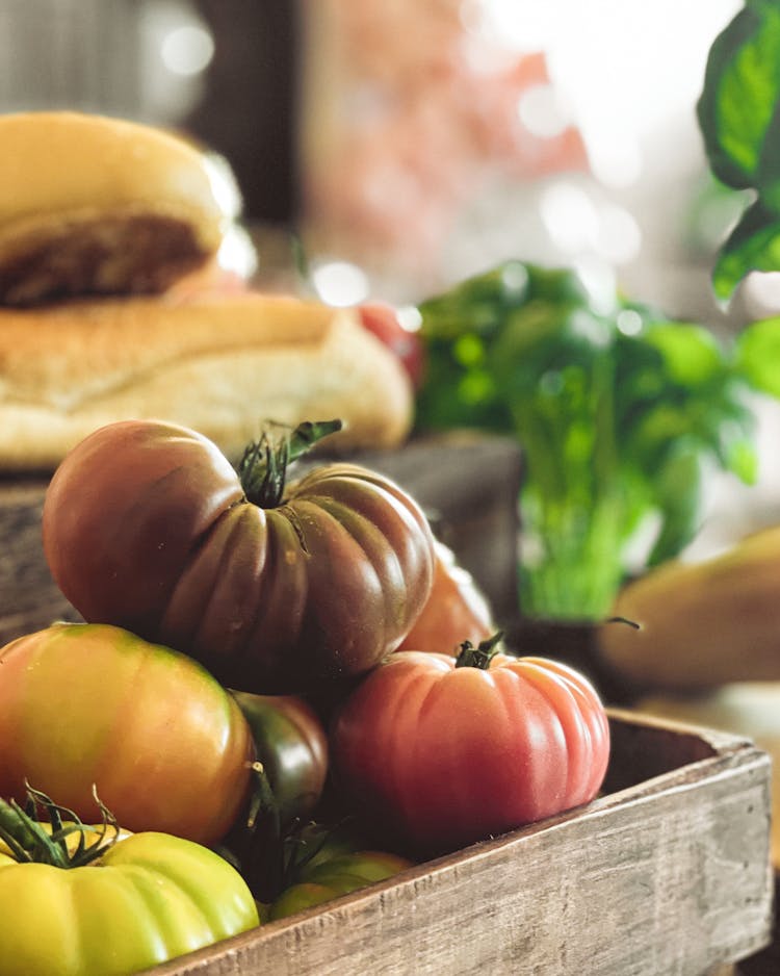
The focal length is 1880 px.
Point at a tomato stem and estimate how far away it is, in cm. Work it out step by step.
Position in the image: (278, 458)
Edges: (243, 492), (340, 420)
Size in pixels = sqrt((340 - 243)^2 + (492 - 420)^2) = 121 px
True size: about 3.2 cm
Depth = focal length * true size / size in pixels = 1880 * 3.2 / 121 = 49.7 cm
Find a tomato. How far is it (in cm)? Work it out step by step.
Position in the image: (236, 555)
Edges: (46, 505), (423, 605)
Size in pixels = sqrt((423 - 46)^2 + (605 - 505)^2) = 390 px
True size: about 9.9 cm
Depth = focal length * true size / size in pixels = 1880 * 9.9 / 390 = 47.7 cm
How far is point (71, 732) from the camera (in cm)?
45.5
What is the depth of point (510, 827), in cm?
48.2
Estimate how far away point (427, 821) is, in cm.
48.3
